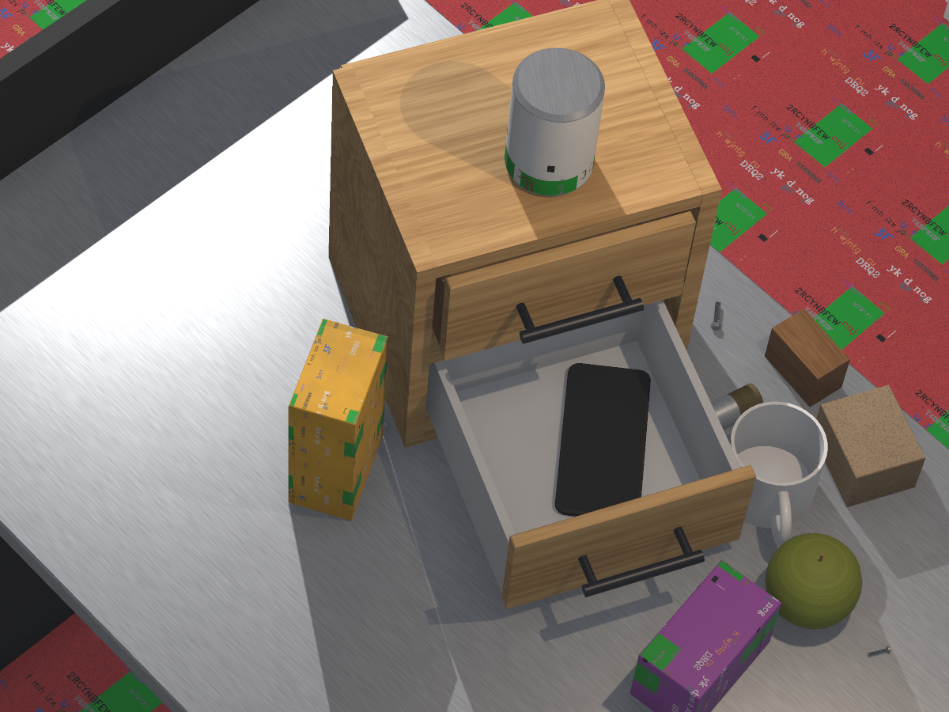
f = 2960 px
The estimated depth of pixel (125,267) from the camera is 8.9 ft.
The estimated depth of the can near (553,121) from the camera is 7.7 ft.
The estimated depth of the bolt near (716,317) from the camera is 8.9 ft.
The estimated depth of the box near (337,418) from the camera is 8.0 ft.
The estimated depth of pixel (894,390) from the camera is 12.3 ft.
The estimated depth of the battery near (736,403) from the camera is 8.6 ft.
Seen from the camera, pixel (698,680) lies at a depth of 8.0 ft.
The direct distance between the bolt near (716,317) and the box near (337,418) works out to 1.4 ft.
